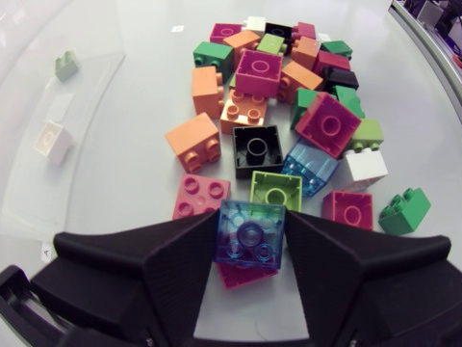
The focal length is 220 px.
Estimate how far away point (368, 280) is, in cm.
3.5
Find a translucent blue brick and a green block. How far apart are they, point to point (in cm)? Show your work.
Translucent blue brick: at (251, 222), depth ≈ 10.4 cm
Green block: at (276, 188), depth ≈ 14.0 cm
Difference in the image plane ≈ 2.0 cm
Depth difference = 14.0 - 10.4 = 3.6 cm
Total distance = √(difference in the image plane² + depth difference²) = √(2.0² + 3.6²) = 4.1 cm
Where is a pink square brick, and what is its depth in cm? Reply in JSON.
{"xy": [328, 124], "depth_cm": 13.7}
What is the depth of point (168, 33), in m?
0.235
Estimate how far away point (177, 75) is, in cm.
20.0
